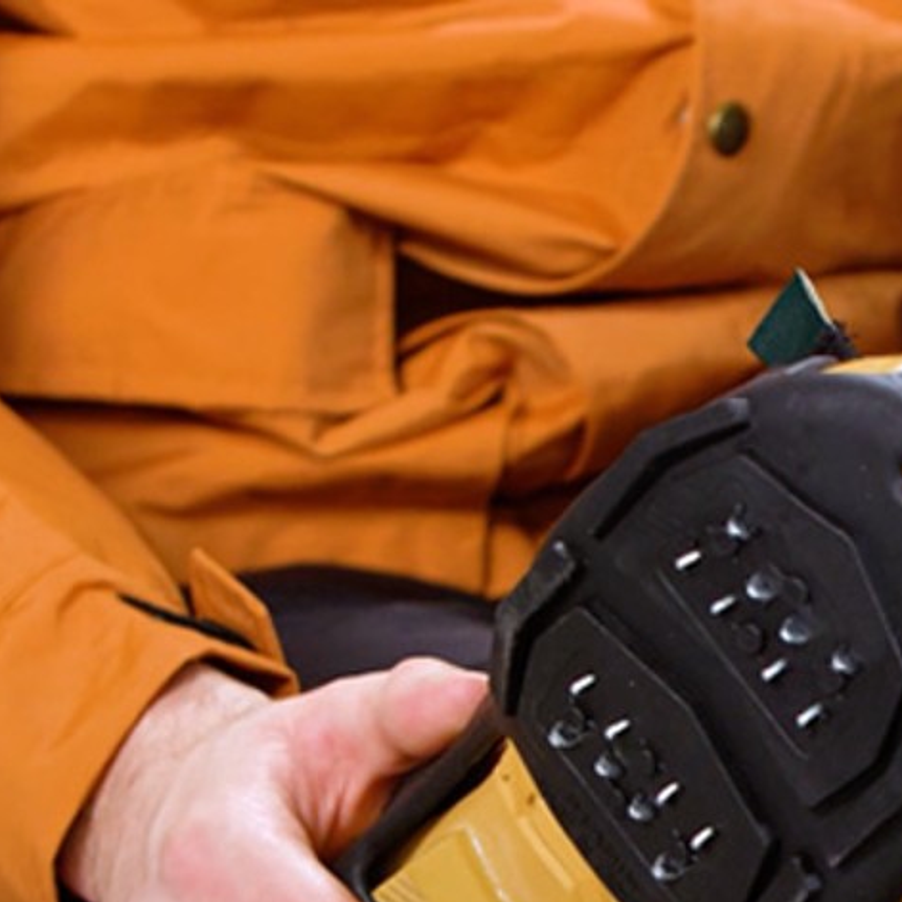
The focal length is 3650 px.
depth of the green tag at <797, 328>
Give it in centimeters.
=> 74.3cm
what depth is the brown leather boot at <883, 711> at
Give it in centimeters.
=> 65.9cm
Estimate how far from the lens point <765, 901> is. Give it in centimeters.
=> 67.9cm
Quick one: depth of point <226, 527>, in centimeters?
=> 95.4cm
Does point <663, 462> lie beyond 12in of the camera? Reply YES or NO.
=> YES
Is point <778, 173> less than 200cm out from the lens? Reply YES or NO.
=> YES
